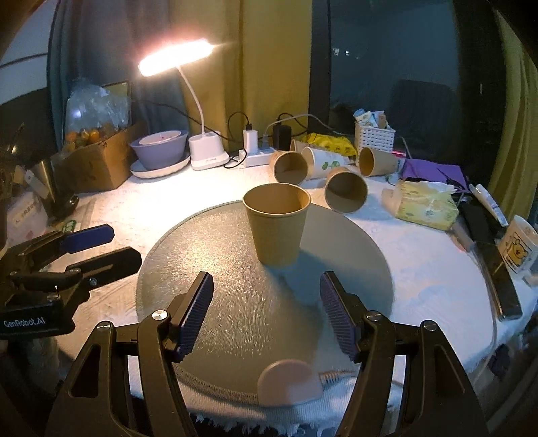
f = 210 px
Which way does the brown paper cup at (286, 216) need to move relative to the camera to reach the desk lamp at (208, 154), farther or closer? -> farther
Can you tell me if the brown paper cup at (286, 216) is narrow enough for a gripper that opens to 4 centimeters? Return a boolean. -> false
